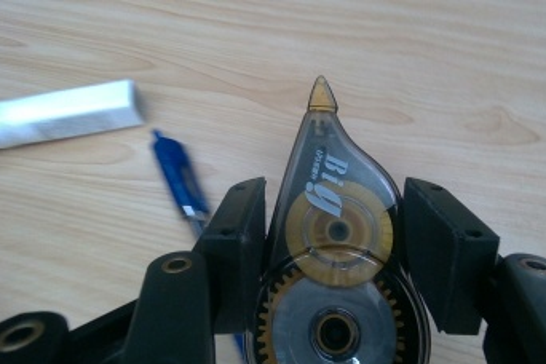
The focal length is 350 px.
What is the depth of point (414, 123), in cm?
19.2
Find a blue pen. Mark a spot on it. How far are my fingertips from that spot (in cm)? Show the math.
Where the fingertips would meet: at (327, 211), depth: about 11.2 cm
Blue pen: at (170, 150), depth: about 17.9 cm
Forward = object depth - fingertip depth = 17.9 - 11.2 = 6.7 cm
Right of the fingertips: about -7.6 cm
Down from the fingertips: about -2.7 cm
Straight-line distance = sqrt(forward^2 + right^2 + down^2) = sqrt(6.7^2 + (-7.6)^2 + (-2.7)^2) = 10.5 cm
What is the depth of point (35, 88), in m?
0.217
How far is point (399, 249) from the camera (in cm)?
9.4
